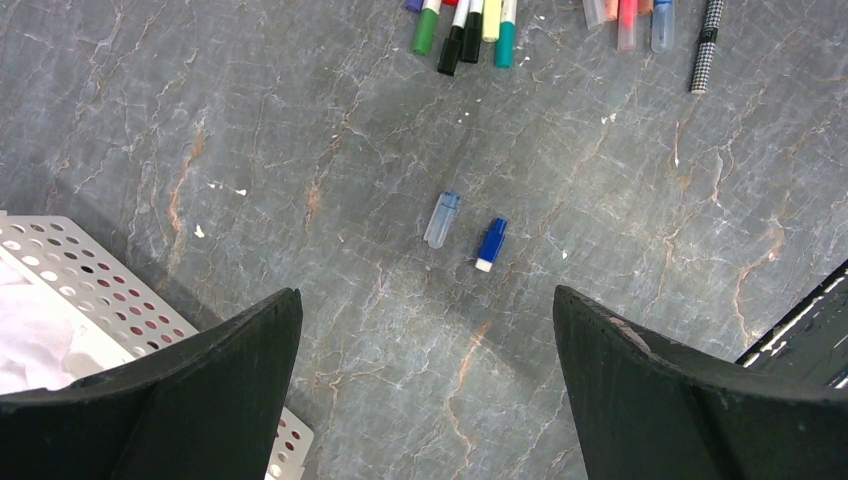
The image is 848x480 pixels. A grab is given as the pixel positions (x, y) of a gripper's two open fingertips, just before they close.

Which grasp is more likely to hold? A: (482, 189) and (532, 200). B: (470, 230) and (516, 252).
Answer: B

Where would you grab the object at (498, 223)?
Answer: [[470, 233], [514, 252]]

